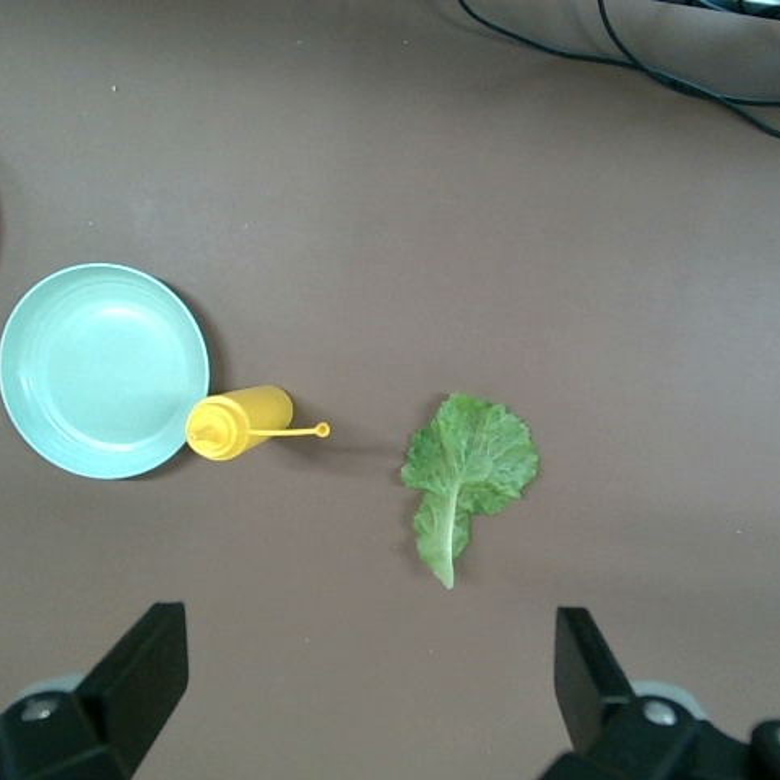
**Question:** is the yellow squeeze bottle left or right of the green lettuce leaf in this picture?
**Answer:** Left

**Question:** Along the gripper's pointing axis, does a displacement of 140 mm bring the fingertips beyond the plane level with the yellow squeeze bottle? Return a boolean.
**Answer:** False

